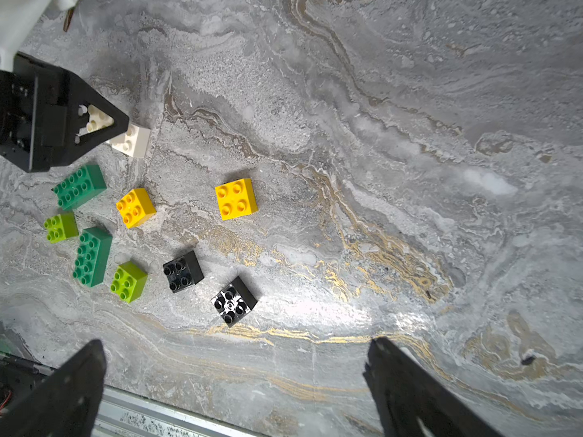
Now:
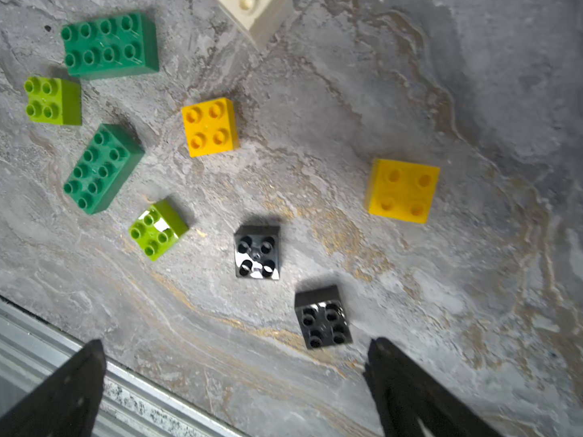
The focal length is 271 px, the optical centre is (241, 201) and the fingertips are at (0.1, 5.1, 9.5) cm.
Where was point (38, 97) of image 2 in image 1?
[51, 228]
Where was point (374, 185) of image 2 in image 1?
[218, 203]
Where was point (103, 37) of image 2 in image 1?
[72, 184]
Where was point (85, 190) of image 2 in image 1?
[84, 272]
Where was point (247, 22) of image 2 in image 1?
[130, 153]
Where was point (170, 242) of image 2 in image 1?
[132, 285]
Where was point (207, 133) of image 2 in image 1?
[130, 211]
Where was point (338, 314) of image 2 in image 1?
[233, 293]
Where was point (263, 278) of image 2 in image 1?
[187, 287]
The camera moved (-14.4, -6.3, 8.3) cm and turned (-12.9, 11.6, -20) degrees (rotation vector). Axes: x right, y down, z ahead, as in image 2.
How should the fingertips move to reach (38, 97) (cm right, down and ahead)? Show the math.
In image 1: (51, 228)
Lens distortion: small
Without the rotation = (51, 228) rotated by (12.9, -11.6, 20) degrees = (-40, 73)
Shift in x = -40 - 38 = -78 px
Pixels from centre = -40 - 241 = -281 px
Depth = (focal length * move right - pixels from centre * move ahead) / shift = (271 * (-14.4) - (-281) * 8.3) / (-78) = (-3902.4 - (-2332.3)) / (-78) = -1570.1 / (-78) = 20.1 cm
Right of the camera ~ -15.1 cm
Down from the camera ~ -7.2 cm
Offset = (right, down, depth) - fingertips = (-15.1, -7.2, 20.1) - (0.1, 5.1, 9.5) = (-15.2, -12.3, 10.6) cm
Between the fingers? no
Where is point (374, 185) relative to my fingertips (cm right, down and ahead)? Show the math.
In image 1: (218, 203)
Lens distortion: small
Without the rotation = (218, 203) rotated by (12.9, -11.6, 20) degrees = (172, 122)
Shift in x = 172 - 374 = -202 px
Pixels from centre = 172 - 241 = -69 px
Depth = (focal length * move right - pixels from centre * move ahead) / shift = (271 * (-14.4) - (-69) * 8.3) / (-202) = (-3902.4 - (-572.7)) / (-202) = -3329.7 / (-202) = 16.5 cm
Right of the camera = (x - centre x) * depth / focal length = (374 - 241) * 16.5 / 271 = 8.1 cm
Down from the camera = (y - centre y) * depth / focal length = (185 - 201) * 16.5 / 271 = -1.0 cm
Offset = (right, down, depth) - fingertips = (8.1, -1.0, 16.5) - (0.1, 5.1, 9.5) = (8.0, -6.1, 7.0) cm
Between the fingers? no
